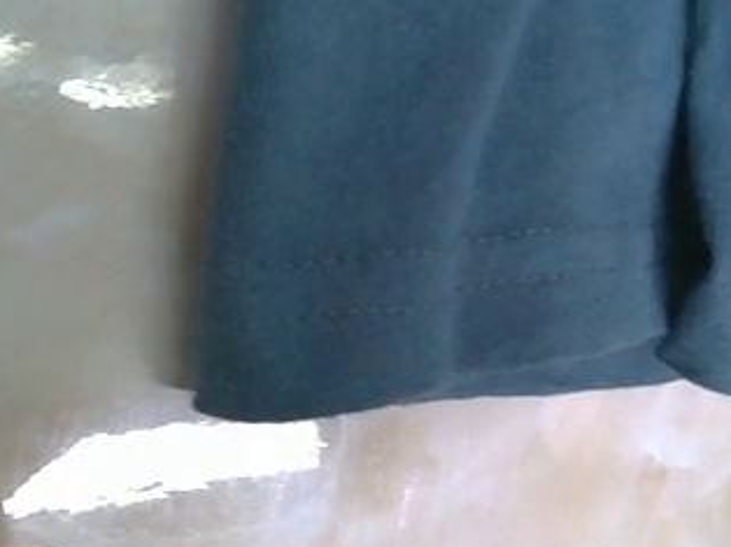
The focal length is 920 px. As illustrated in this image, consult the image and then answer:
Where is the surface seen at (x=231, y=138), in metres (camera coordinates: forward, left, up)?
(0.109, 0.016, 0.016)

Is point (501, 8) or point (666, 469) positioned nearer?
point (501, 8)

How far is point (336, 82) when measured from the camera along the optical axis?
11.2 centimetres

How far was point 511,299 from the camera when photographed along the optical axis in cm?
13.4

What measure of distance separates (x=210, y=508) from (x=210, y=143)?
0.154ft

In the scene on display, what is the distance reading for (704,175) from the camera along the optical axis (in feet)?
0.505

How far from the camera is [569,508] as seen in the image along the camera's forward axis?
163 mm

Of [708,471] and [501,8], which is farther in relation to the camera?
[708,471]

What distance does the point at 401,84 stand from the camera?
0.383 feet

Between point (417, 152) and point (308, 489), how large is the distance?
0.160 ft

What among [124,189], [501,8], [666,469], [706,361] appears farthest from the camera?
[666,469]

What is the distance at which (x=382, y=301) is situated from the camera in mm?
119

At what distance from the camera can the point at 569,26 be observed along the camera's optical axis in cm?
13.4

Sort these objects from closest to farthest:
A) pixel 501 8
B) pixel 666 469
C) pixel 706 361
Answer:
pixel 501 8, pixel 706 361, pixel 666 469

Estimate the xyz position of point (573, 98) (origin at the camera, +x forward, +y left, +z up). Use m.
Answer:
(0.137, -0.032, 0.026)

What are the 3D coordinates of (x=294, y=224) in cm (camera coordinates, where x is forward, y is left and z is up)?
(11.2, 0.8, 0.6)

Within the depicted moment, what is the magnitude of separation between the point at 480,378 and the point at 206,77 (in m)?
0.059

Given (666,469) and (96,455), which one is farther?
(666,469)

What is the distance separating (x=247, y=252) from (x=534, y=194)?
0.046 metres

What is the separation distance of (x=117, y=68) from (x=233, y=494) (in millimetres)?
56

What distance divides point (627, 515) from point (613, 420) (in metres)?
0.022

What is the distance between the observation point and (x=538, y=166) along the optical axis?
0.134m

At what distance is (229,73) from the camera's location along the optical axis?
4.26 inches
